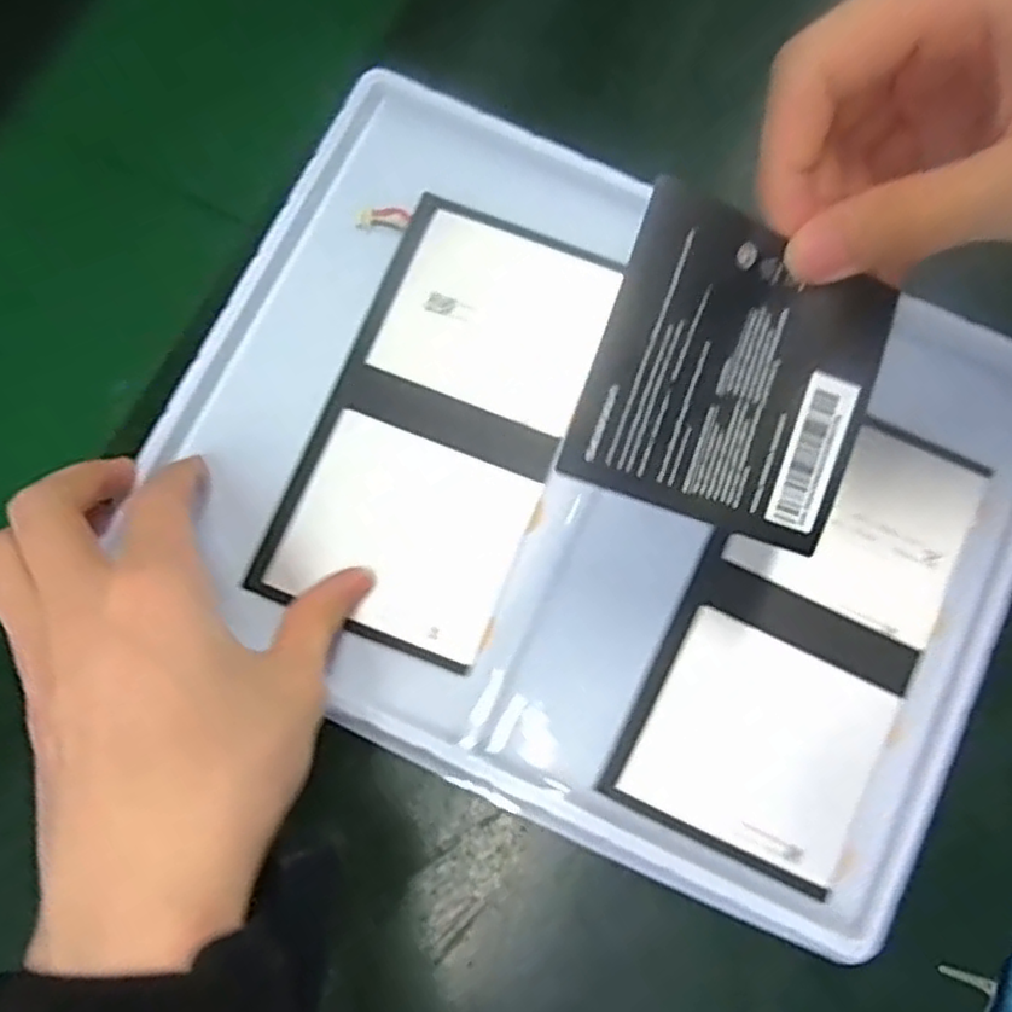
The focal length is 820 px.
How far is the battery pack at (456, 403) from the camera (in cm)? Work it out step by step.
Edges: (525, 230), (359, 632)
Actual size ~ 17.2 cm
Apparent size = sqrt((525 - 359)**2 + (632 - 230)**2) = 435 px
Depth = focal length * actual size / apparent size = 820 * 17.2 / 435 = 32.4 cm
